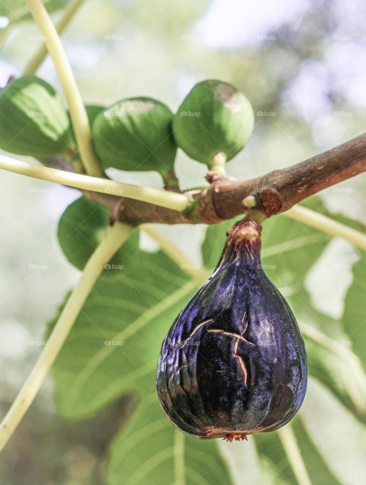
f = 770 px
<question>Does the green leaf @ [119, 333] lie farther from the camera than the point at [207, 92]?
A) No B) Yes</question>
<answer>B</answer>
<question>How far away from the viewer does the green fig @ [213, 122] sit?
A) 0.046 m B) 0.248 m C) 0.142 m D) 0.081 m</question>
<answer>B</answer>
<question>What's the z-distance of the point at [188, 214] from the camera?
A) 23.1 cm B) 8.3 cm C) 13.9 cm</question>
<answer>A</answer>
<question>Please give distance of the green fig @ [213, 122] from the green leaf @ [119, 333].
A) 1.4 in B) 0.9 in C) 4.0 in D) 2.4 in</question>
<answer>C</answer>
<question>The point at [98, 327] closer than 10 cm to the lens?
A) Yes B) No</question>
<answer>B</answer>
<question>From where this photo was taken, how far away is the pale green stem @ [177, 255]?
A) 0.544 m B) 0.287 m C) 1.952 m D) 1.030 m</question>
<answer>B</answer>
